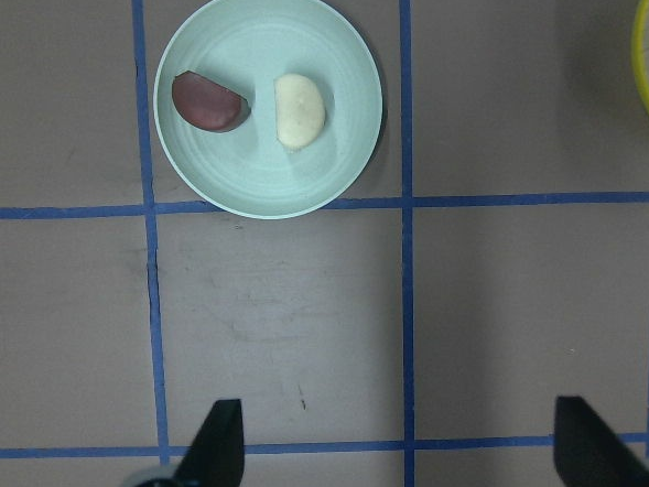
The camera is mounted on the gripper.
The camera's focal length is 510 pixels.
How long is a straight line from the fingertips to the pale green plate at (253,36) (cm)? Answer: 39.2 cm.
